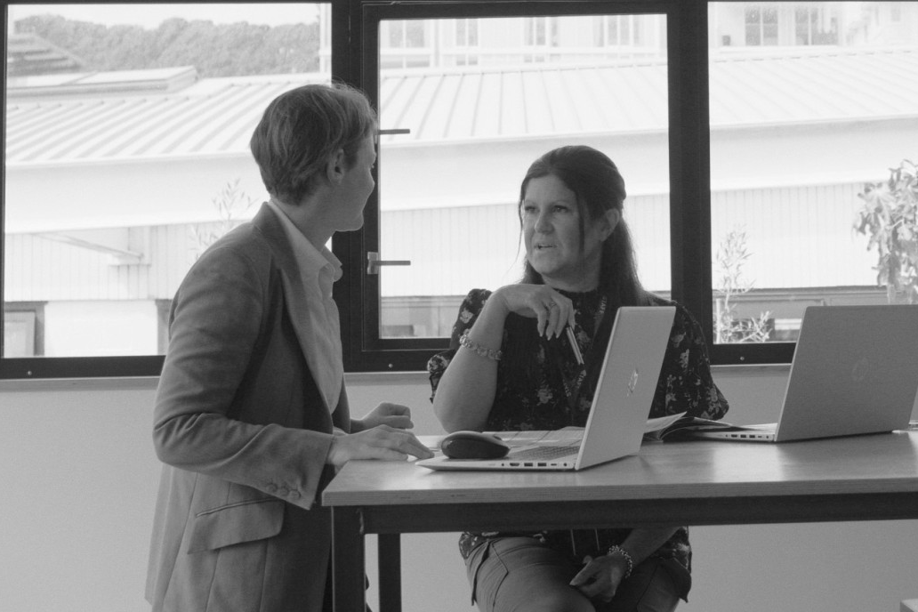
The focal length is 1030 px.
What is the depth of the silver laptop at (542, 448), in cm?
141.3
